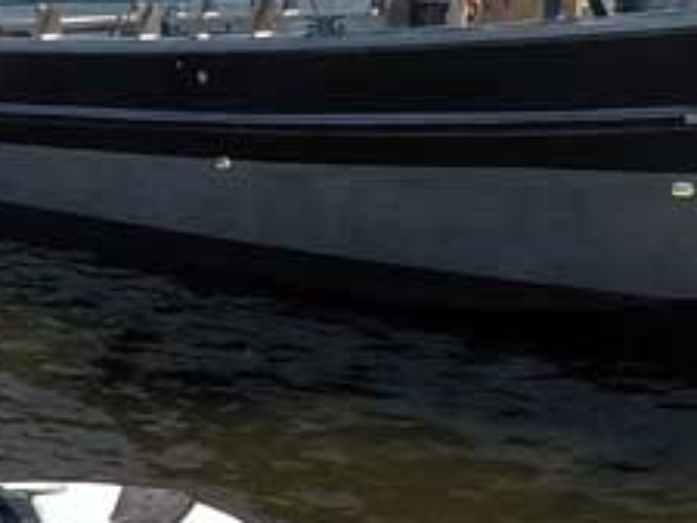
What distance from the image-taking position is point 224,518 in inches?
224

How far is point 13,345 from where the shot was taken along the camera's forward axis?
12.6 m

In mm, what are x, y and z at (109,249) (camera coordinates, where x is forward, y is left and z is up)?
(15138, 1936, 109)

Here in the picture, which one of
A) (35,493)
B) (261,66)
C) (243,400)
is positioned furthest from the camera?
(261,66)

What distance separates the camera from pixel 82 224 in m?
15.4

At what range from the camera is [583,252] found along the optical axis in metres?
11.8

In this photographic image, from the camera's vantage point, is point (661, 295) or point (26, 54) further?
point (26, 54)

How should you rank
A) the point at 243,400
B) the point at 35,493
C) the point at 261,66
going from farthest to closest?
the point at 261,66 > the point at 243,400 > the point at 35,493

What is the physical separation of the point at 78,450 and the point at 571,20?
3.98 metres

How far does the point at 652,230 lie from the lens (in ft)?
37.4

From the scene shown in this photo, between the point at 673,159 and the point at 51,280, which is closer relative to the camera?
the point at 673,159

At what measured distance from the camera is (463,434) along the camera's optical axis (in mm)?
10164

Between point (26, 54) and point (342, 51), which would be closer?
point (342, 51)

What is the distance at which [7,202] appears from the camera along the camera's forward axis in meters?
16.0

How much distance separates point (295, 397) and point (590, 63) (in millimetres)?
2751

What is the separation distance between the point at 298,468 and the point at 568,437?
4.91 ft

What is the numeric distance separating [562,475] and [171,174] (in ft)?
18.7

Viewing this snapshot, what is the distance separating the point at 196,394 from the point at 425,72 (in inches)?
104

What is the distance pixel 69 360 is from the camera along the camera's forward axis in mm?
12199

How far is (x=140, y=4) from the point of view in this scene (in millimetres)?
15731

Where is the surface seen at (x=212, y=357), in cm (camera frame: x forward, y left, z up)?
(1204, 88, -62)

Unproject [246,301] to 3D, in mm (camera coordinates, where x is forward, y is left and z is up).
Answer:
(13420, 737, -289)

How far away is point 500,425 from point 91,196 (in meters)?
5.74
